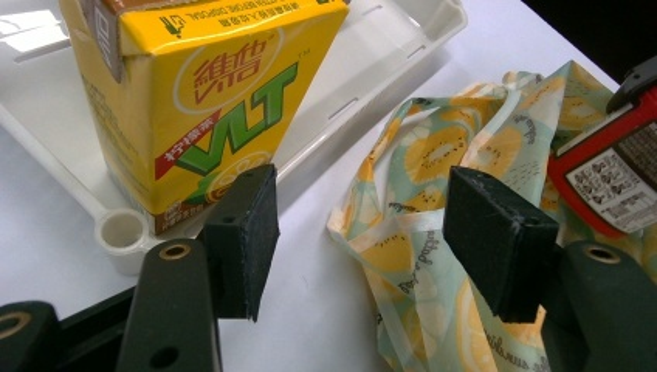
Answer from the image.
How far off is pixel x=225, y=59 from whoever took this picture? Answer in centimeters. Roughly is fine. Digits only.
8

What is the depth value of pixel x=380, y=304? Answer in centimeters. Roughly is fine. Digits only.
16

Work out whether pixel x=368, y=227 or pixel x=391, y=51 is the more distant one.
pixel x=391, y=51

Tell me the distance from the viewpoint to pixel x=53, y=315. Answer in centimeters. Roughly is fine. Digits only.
6

